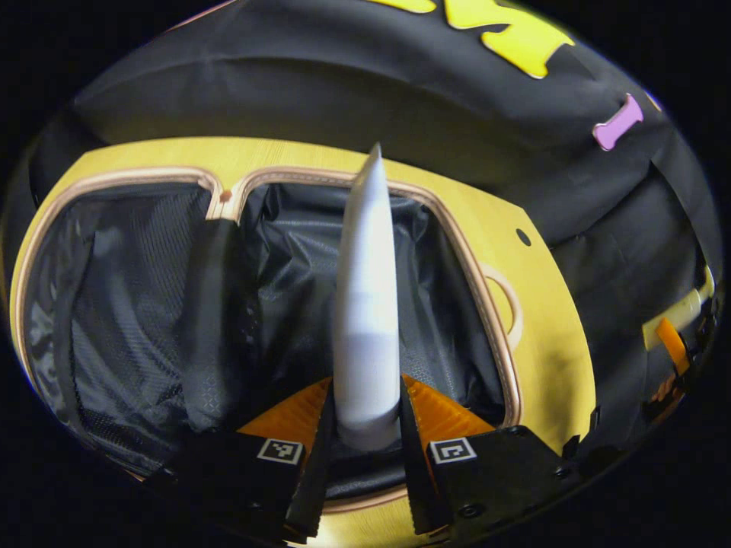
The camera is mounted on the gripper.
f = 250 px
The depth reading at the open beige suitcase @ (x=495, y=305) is 19 cm.
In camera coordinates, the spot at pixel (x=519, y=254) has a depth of 42 cm.
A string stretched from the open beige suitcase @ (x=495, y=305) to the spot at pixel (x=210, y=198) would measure 27 cm.
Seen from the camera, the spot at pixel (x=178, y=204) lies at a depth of 15 cm.
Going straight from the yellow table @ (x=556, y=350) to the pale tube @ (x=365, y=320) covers 44 cm.
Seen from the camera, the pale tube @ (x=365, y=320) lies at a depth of 11 cm.
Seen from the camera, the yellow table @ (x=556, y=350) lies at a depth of 32 cm.
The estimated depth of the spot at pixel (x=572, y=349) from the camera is 35 cm.
